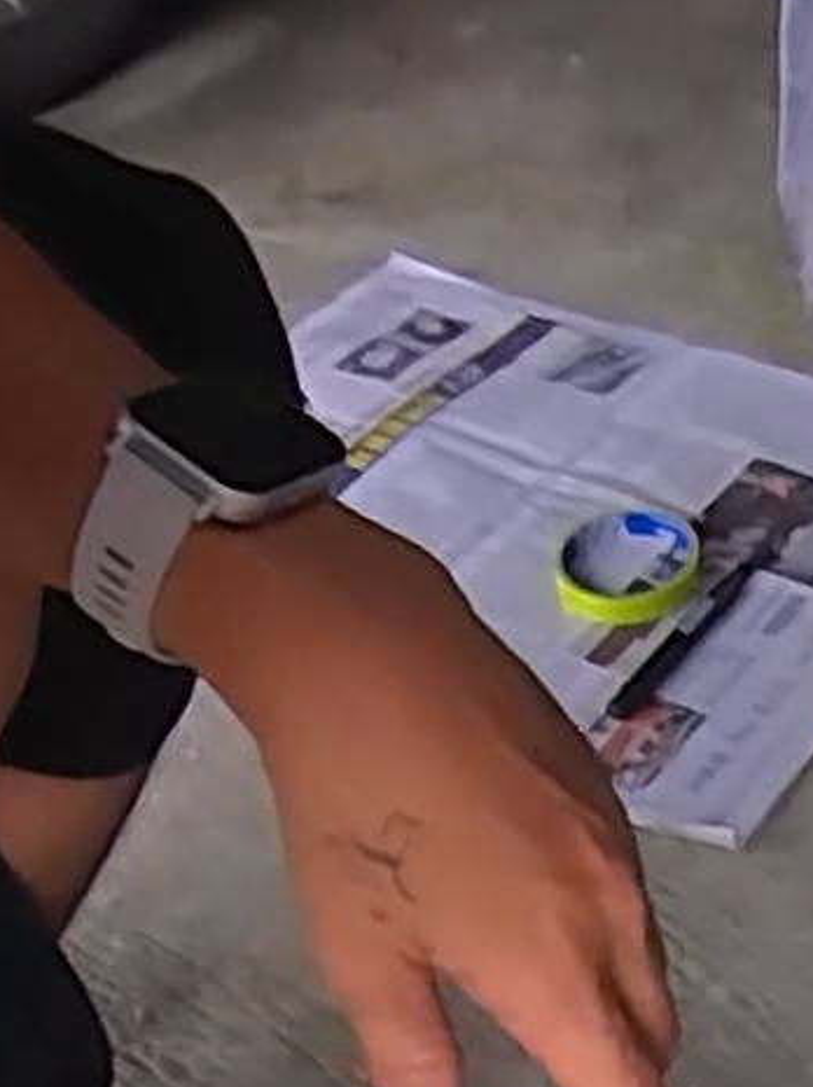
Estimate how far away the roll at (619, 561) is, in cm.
100.5
